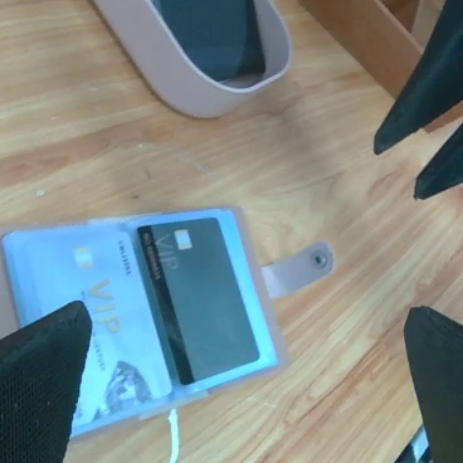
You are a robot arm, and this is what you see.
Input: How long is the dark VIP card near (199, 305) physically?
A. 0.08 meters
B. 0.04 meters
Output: A
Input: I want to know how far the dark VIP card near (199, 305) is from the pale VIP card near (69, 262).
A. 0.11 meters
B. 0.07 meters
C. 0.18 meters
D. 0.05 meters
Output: B
